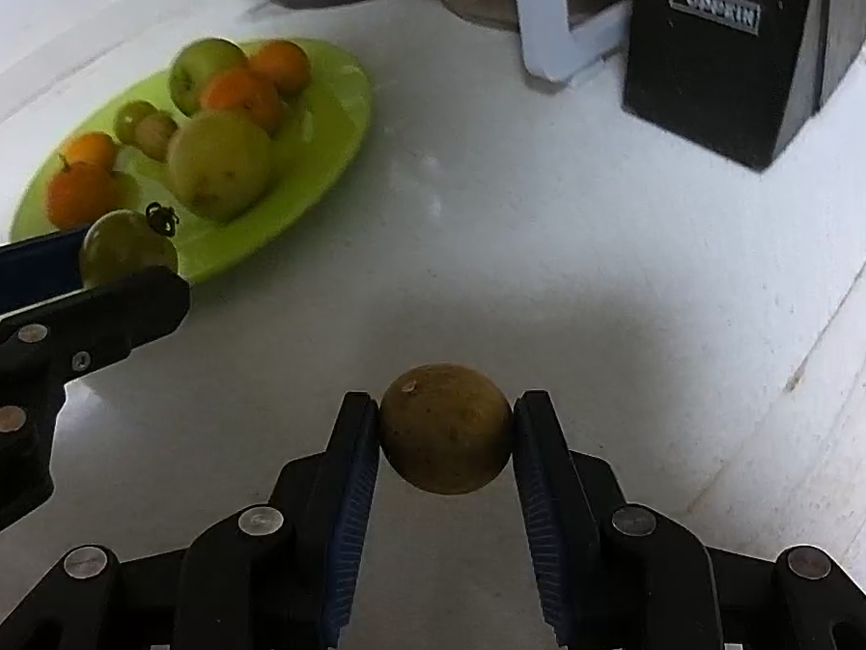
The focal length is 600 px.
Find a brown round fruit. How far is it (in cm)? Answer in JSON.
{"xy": [444, 422], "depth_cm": 10.7}
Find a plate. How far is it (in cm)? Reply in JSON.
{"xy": [321, 135], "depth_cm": 28.0}
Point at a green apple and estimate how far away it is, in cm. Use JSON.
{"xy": [208, 56], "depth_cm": 29.6}
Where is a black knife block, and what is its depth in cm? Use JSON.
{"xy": [744, 39], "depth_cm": 20.6}
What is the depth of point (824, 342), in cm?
17.6
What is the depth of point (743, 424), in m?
0.163
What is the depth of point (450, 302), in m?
0.215
